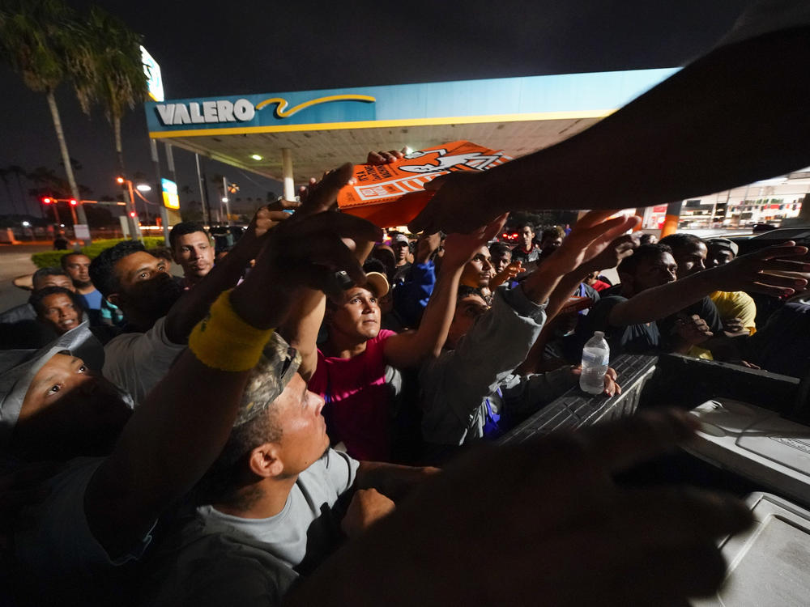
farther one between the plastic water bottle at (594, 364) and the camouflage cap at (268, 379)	the plastic water bottle
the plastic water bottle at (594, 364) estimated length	204mm
